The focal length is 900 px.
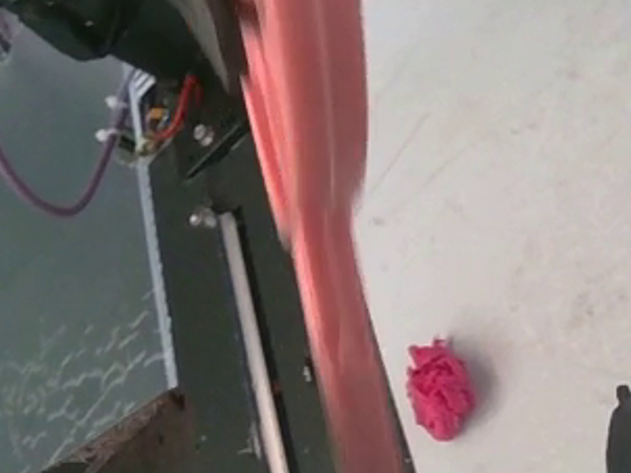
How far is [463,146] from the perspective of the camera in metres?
0.441

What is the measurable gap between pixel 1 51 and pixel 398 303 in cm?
62.2

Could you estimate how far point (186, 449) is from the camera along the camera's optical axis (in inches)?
5.60

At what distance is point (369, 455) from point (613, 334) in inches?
9.70

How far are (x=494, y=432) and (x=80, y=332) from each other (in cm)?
36.8

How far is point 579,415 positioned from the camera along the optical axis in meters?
0.349

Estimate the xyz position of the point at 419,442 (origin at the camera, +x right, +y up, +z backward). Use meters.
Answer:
(0.048, -0.095, -0.406)

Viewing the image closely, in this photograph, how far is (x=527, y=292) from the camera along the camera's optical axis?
1.268 feet

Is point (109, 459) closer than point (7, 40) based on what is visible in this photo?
Yes

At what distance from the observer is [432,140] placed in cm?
45.9

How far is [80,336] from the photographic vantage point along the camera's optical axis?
2.139 feet

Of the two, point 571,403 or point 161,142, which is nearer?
point 571,403

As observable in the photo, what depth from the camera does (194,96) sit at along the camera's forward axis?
622 millimetres

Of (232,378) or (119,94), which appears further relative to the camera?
(119,94)

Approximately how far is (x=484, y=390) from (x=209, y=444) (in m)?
0.187

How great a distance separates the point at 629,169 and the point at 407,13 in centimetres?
18.5

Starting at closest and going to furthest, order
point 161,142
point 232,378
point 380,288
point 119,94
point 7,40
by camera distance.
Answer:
point 380,288 < point 232,378 < point 161,142 < point 119,94 < point 7,40

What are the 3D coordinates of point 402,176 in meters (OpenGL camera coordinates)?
(0.046, 0.030, -0.467)

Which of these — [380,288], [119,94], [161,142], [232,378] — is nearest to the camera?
[380,288]

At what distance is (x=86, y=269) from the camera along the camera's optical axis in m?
0.674

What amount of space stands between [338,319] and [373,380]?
0.036ft

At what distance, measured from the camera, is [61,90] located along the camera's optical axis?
0.799m

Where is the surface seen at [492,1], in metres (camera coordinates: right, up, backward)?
(0.091, 0.118, -0.458)
